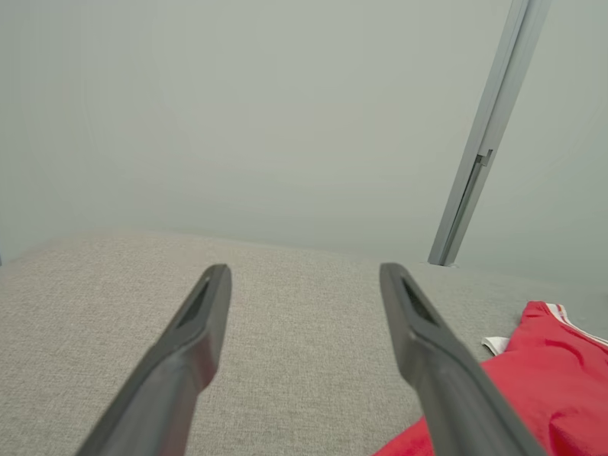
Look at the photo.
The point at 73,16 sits 64 centimetres from the camera.
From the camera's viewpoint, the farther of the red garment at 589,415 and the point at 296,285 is the point at 296,285.
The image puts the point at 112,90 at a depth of 69 centimetres.
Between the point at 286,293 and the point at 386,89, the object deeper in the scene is the point at 386,89.
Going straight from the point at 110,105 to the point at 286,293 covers 55 centimetres.
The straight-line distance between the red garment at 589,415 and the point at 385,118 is 61 centimetres.
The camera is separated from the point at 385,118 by 72 centimetres.
